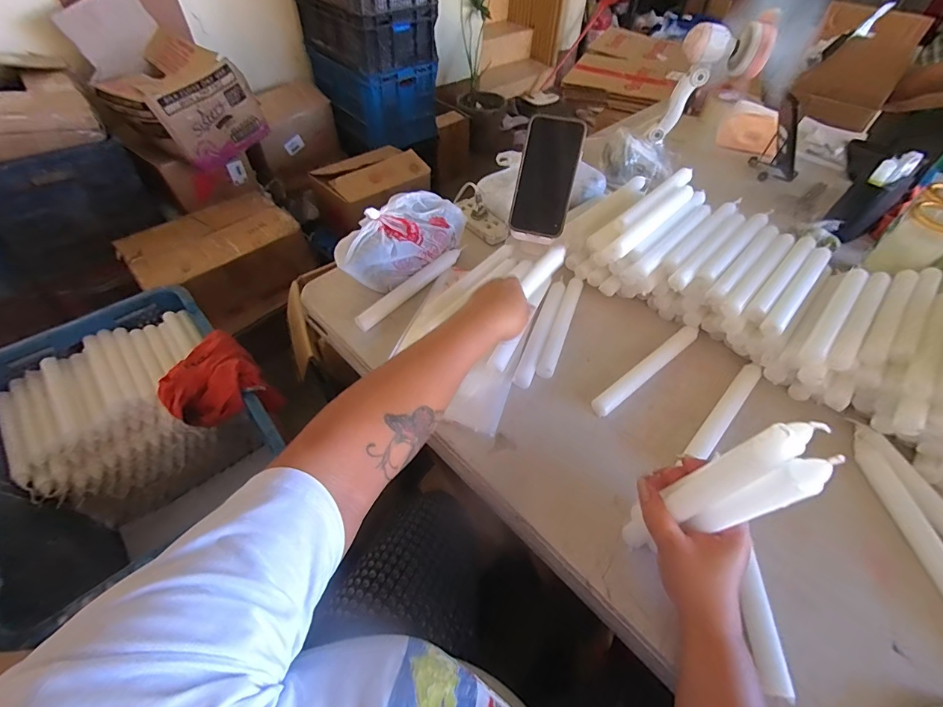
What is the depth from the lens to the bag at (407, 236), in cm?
61.3
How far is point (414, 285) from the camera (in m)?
0.592
